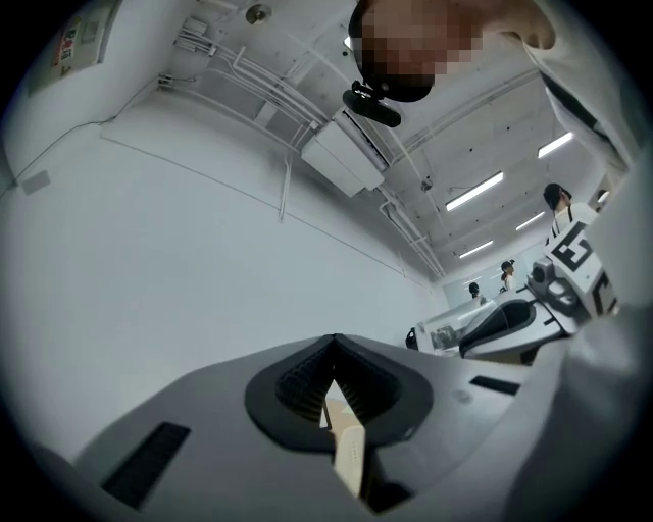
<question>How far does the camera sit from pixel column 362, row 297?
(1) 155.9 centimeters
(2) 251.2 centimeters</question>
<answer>(1)</answer>
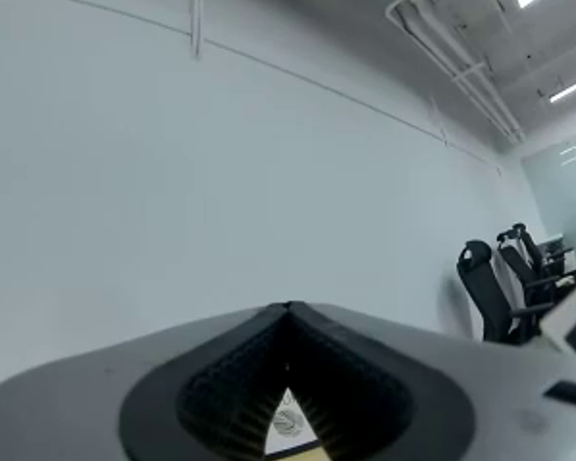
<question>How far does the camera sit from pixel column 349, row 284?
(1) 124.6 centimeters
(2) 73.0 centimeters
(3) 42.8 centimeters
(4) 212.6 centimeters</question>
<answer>(1)</answer>
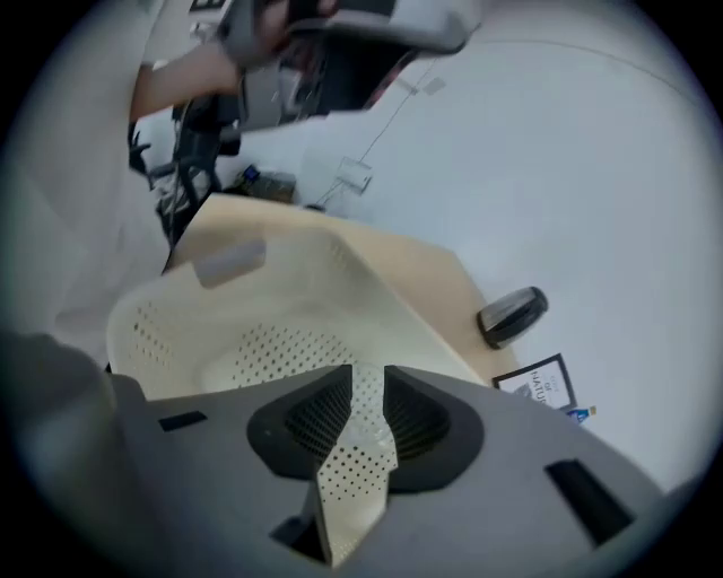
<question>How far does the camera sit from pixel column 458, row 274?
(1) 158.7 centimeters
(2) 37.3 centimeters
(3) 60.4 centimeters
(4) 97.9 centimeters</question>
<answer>(3)</answer>
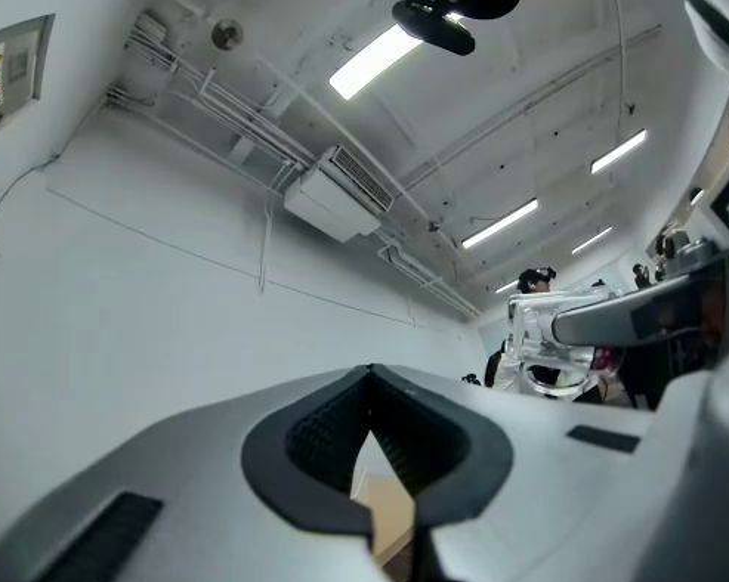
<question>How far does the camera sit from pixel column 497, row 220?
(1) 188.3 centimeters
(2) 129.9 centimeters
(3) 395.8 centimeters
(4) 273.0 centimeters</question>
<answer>(4)</answer>
